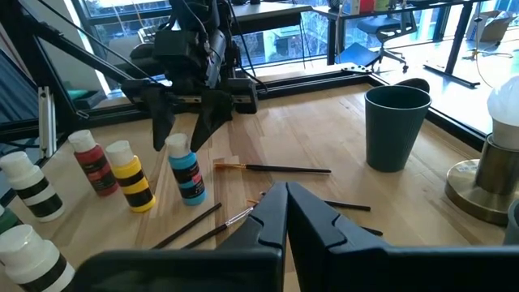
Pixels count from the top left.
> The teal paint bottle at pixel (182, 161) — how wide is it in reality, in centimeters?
About 3.2 cm across.
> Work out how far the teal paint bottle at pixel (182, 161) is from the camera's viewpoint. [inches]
12.7 in or so.
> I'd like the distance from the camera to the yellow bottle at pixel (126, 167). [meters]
Close to 0.322 m.
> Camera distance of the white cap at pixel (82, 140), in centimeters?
Depth: 35.1 cm.
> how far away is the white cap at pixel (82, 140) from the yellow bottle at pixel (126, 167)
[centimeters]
Approximately 8.9 cm.
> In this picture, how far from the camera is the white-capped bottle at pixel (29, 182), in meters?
About 0.327 m from the camera.
